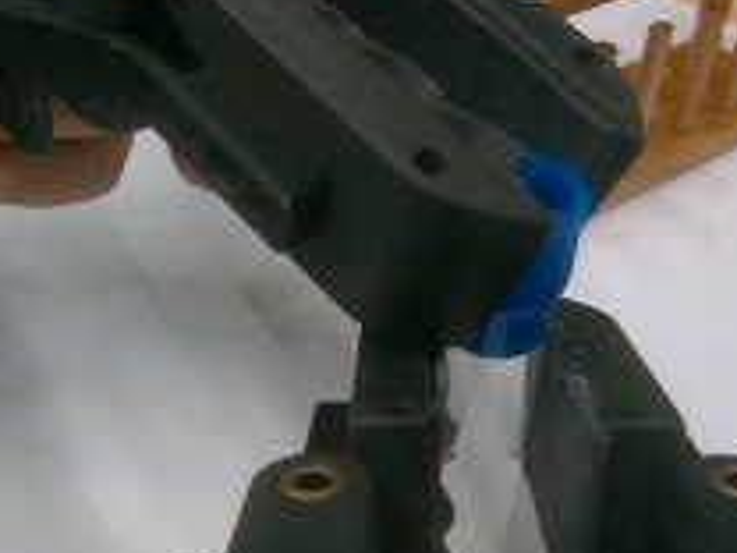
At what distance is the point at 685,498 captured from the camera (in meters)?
0.067

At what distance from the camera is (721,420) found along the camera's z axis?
249mm

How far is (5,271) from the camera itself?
0.322m

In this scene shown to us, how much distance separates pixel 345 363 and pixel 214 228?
3.81 inches

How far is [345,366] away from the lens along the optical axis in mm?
275

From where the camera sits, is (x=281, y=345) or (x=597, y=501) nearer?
(x=597, y=501)

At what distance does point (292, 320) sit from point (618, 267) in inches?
5.12

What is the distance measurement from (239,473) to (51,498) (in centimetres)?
5.9

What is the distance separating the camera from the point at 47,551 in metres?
0.230

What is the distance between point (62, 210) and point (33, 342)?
0.260 ft

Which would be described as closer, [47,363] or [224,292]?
[47,363]

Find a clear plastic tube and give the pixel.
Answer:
(490,430)

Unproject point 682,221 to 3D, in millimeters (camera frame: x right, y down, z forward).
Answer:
(133, -23, 322)

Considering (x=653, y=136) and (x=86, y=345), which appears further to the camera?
(x=653, y=136)

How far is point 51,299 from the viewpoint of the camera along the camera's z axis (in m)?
0.309

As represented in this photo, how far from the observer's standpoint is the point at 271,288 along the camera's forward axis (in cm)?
30.7

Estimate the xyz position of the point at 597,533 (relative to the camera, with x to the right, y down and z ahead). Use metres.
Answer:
(0.023, 0.026, 0.075)

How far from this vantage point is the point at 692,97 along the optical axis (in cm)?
32.7
